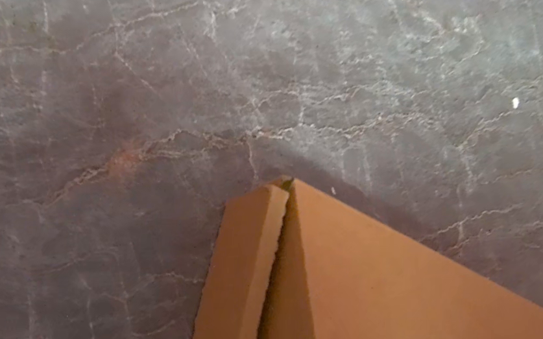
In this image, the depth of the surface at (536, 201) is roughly 12.9 in.
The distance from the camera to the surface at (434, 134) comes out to 11.2 in.
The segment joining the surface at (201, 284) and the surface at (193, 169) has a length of 1.8 in.
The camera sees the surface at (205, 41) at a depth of 8.2 in.
